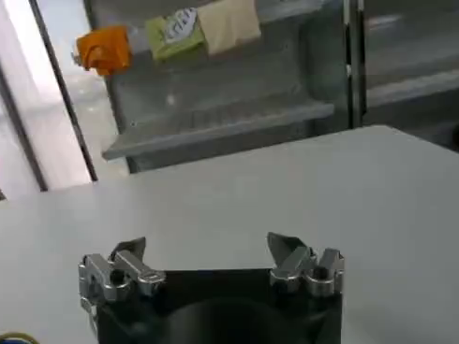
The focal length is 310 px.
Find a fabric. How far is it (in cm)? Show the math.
Location: (229, 22)
Edges: (203, 31), (256, 16)
Span in pixels = √((256 − 203)² + (31 − 16)²) = 55 px
Actual span ≈ 18.6 cm
Depth = focal length × actual span / span in pixels = 310 × 18.6 / 55 = 104.8 cm
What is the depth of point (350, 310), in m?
0.240
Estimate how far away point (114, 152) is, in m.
1.209
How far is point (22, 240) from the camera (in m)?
0.492
